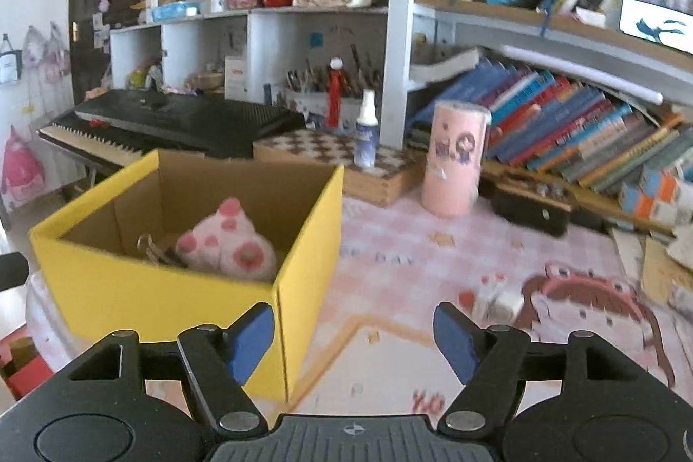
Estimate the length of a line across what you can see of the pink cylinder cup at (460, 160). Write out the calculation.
Physical span ≈ 8.0 cm
Edges: (427, 155), (481, 164)
Span in the image = √((481 - 427)² + (164 - 155)²) = 55 px
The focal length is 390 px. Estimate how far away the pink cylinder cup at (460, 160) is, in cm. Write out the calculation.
Distance = focal length × physical span / span in the image = 390 × 8.0 / 55 = 56.7 cm
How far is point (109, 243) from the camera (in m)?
0.351
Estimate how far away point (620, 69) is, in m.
0.547
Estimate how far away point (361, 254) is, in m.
0.461
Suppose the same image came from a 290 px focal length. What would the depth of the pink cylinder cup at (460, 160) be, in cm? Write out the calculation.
Distance = focal length × physical span / span in the image = 290 × 8.0 / 55 = 42.2 cm
